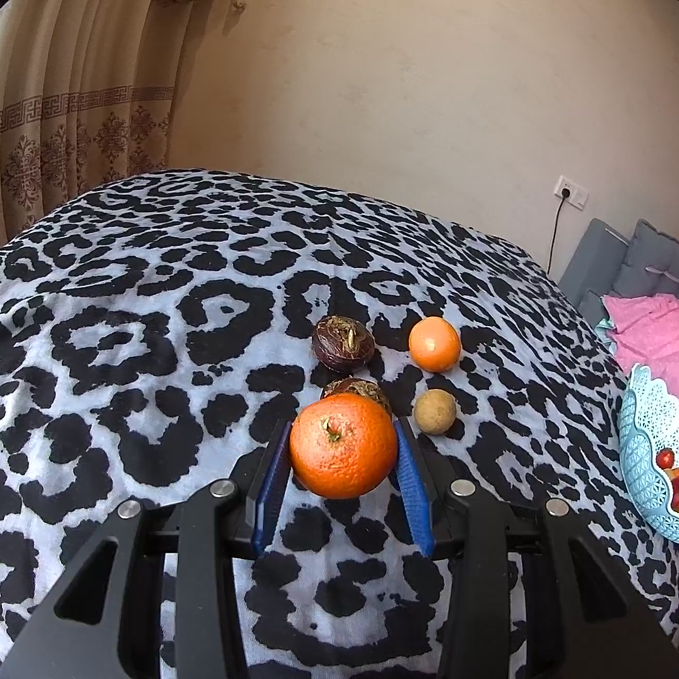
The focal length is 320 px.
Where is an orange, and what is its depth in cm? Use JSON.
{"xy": [344, 442], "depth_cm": 9.9}
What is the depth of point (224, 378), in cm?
17.8
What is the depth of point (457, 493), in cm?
7.5
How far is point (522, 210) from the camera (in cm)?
102.5
